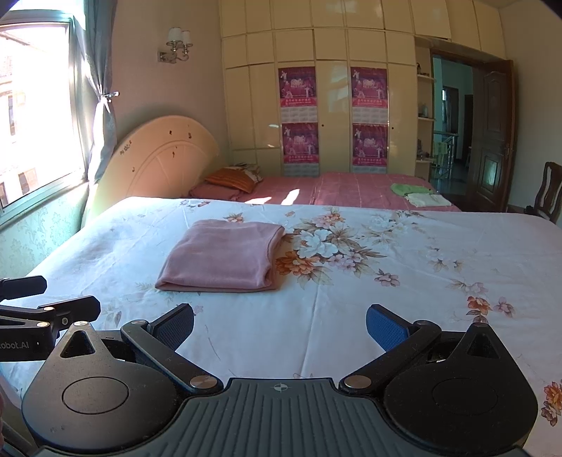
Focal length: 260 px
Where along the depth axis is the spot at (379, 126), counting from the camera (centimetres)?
248.2 cm.
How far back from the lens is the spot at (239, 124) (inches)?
106.2 in.
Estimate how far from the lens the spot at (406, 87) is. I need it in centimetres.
220.6 cm.
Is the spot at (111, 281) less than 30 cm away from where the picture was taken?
No.
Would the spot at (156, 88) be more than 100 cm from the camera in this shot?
Yes.
